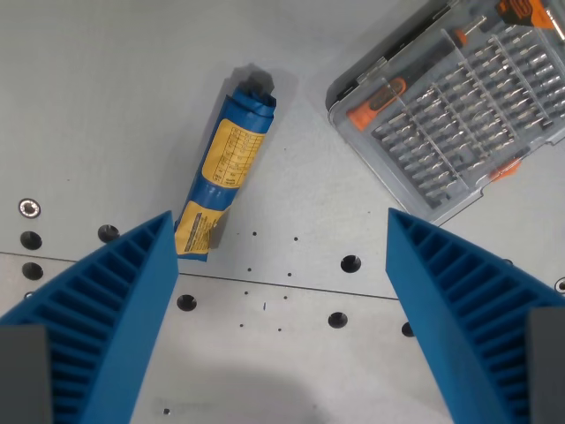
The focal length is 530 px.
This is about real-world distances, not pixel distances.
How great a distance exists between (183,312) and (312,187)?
0.565ft

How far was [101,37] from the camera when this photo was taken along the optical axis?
0.39 metres

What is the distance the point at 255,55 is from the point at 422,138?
0.14 meters

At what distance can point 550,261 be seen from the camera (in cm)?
47.7

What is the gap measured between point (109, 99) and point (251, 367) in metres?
0.28

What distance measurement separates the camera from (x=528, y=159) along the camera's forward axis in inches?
17.11

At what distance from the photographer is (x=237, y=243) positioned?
1.530ft

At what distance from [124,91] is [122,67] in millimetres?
18

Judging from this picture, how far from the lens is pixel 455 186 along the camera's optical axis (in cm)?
43.0

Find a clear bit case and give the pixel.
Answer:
[450,106]

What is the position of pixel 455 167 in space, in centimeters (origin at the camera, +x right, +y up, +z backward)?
(13.4, 4.0, -42.3)

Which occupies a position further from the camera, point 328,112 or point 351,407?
point 351,407

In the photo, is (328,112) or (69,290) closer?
(69,290)

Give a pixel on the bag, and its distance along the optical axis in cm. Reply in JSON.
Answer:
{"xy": [225, 168], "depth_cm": 39.8}

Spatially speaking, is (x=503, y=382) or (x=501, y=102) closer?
(x=503, y=382)

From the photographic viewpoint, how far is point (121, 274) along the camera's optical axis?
12.6 centimetres

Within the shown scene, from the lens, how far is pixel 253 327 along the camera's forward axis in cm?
50.7

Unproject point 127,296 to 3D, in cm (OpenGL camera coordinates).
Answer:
(-3.4, -1.7, -11.7)

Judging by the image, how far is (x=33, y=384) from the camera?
0.09 meters
